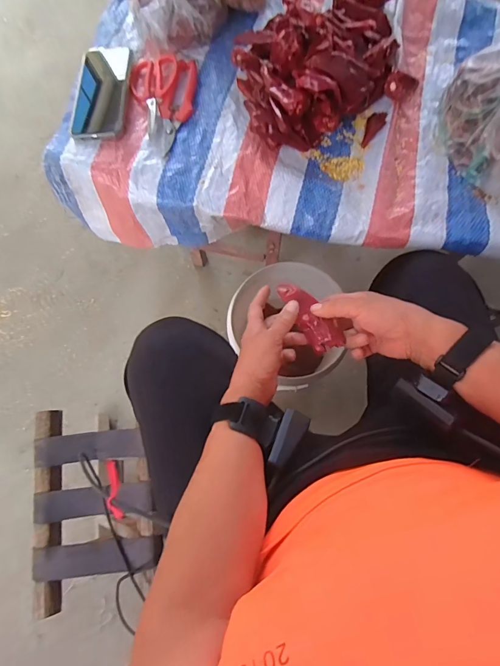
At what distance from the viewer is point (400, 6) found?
1.868 feet

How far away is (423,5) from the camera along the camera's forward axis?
0.584 meters

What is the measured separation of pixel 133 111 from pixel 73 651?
1.091 meters

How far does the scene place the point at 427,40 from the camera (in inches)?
23.05

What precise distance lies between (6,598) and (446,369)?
998 millimetres

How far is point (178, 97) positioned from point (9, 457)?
34.54 inches

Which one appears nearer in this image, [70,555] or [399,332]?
[399,332]

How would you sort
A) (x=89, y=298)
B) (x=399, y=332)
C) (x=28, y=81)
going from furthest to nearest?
(x=28, y=81) → (x=89, y=298) → (x=399, y=332)

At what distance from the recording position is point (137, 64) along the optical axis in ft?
1.907

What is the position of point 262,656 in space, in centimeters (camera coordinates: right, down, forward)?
(0.7, 17.4, 19.9)

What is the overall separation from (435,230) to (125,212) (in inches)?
18.34

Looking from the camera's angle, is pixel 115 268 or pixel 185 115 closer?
pixel 185 115

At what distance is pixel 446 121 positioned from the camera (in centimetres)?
54.1

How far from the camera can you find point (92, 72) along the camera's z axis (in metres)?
0.565

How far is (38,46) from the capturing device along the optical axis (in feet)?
4.004

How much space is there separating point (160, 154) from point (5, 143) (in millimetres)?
855

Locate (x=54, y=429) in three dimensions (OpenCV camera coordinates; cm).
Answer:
(-34.1, 16.8, 64.6)

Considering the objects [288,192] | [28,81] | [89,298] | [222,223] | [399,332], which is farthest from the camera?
[28,81]

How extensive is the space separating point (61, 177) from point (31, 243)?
1.865 feet

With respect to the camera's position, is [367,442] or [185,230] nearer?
[367,442]

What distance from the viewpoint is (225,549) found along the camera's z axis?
30.1 cm

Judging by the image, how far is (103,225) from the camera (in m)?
0.633

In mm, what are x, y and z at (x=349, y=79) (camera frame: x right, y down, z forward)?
(129, -328, 479)
